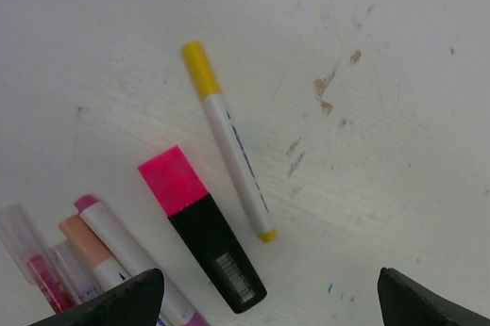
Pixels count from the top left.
[INFO] the orange cap at pixel [95, 252] left or right of hand: left
[INFO] forward gripper travel left to the yellowish pen cap at pixel [194, 54] (centimetres): 12.7
[INFO] the yellowish pen cap at pixel [194, 54] left-right relation to gripper: left
[INFO] fingertip approach distance the orange cap at pixel [95, 252] (centimetres): 4.1
